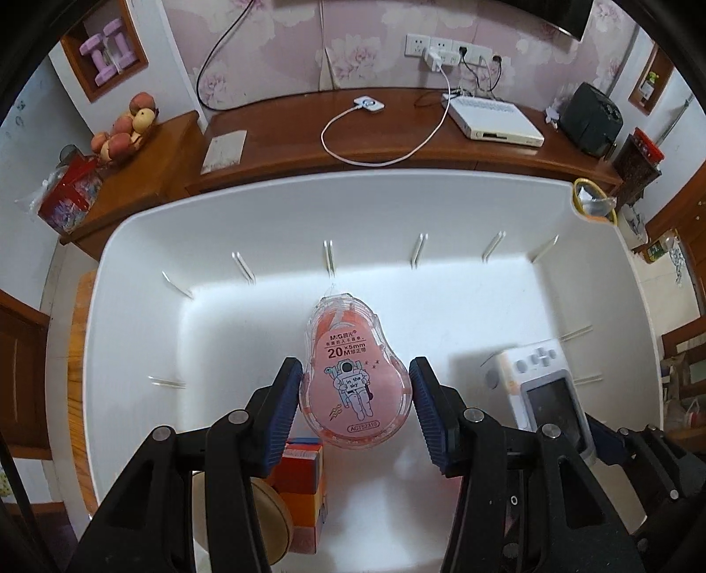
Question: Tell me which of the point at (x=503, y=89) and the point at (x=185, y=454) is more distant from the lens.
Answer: The point at (x=503, y=89).

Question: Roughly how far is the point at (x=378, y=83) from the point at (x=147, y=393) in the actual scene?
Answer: 1.057 m.

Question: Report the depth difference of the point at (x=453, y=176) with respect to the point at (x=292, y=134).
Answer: -0.550 m.

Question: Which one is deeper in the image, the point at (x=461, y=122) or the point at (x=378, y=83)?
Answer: The point at (x=378, y=83).

